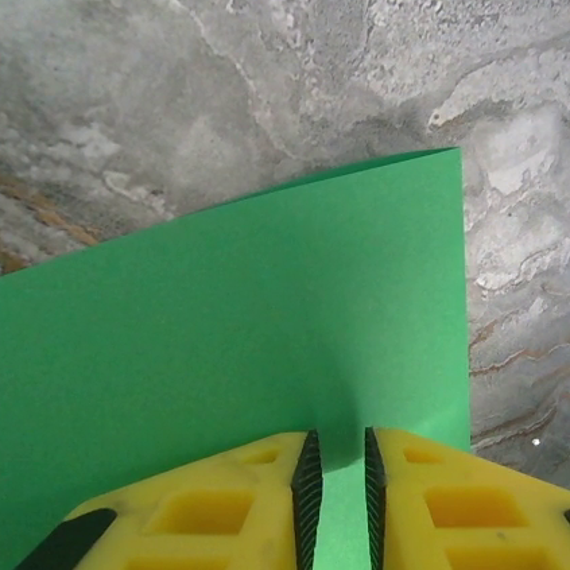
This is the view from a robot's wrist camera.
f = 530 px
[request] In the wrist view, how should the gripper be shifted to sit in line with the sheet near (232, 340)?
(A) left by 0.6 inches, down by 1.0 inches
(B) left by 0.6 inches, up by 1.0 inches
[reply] B
